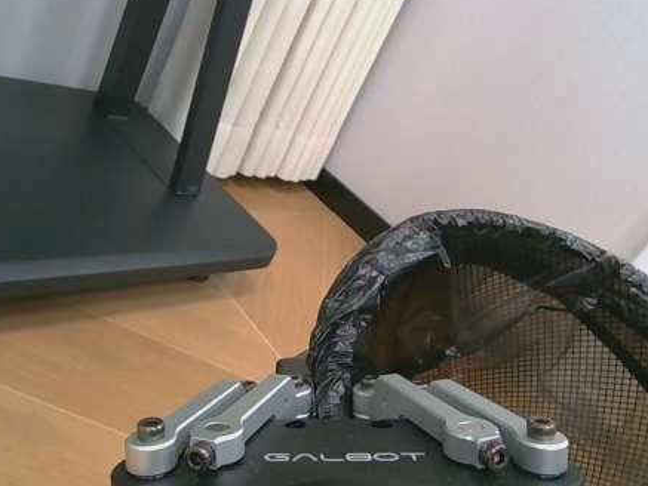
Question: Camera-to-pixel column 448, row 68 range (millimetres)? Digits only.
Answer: 1052

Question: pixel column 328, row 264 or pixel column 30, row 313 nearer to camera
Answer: pixel column 30, row 313

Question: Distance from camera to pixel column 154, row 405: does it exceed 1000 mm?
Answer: No

